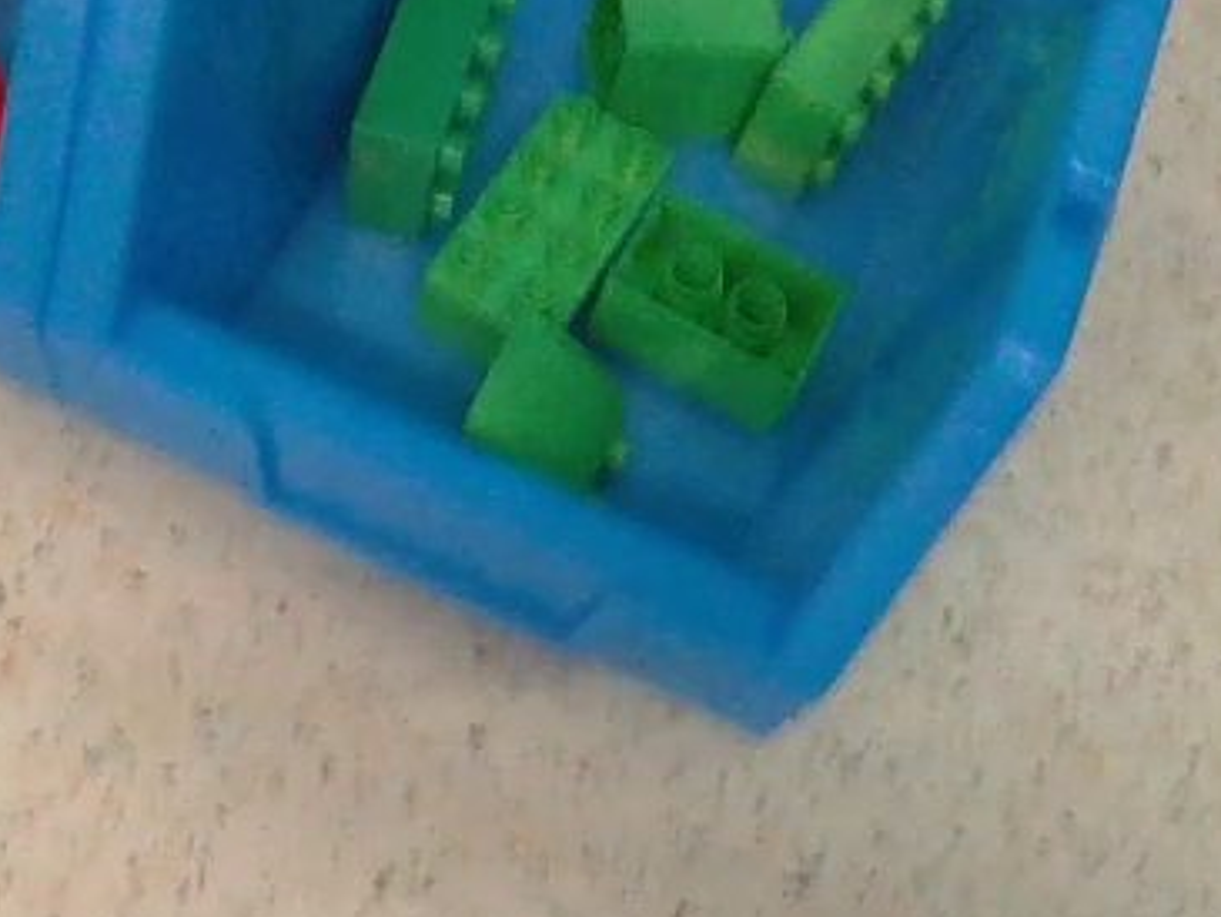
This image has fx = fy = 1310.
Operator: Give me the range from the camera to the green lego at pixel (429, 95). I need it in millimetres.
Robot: Around 284mm
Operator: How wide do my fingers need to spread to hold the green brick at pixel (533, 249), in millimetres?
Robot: Around 31mm
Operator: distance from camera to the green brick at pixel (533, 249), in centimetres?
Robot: Around 28.8cm
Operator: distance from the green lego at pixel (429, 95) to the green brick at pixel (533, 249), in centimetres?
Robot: Around 4.0cm
